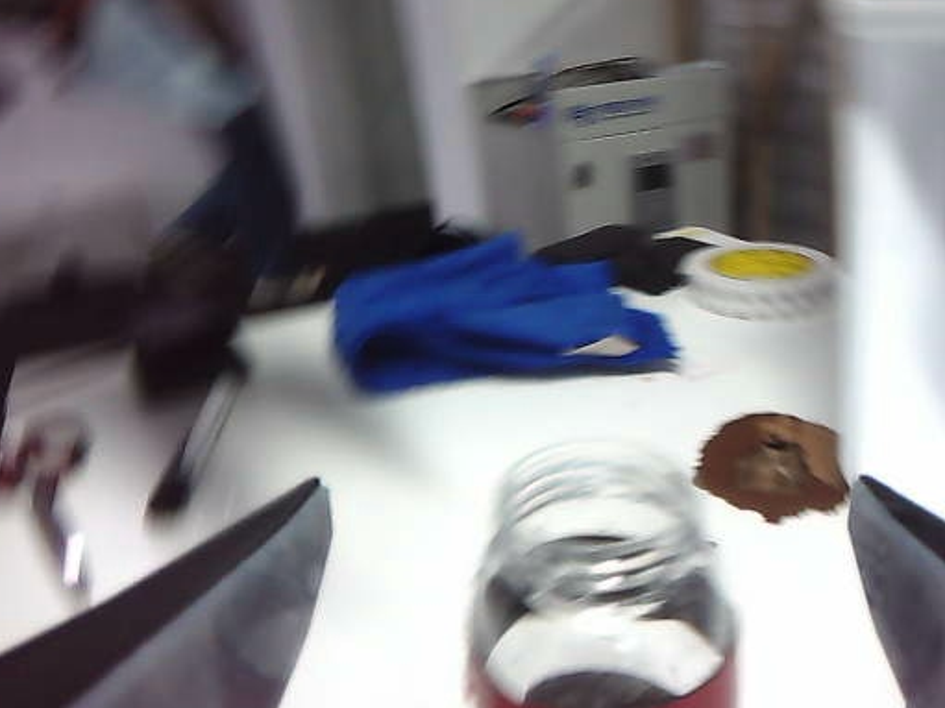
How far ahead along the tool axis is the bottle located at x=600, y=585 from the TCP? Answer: Approx. 5.3 cm.
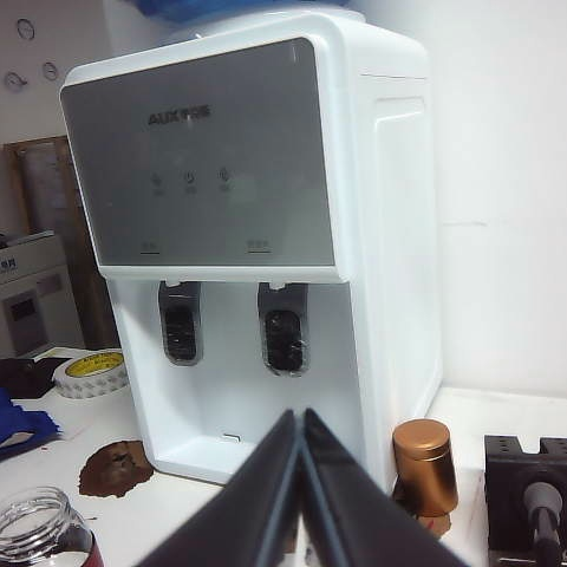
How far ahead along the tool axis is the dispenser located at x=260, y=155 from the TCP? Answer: Approx. 29.4 cm.
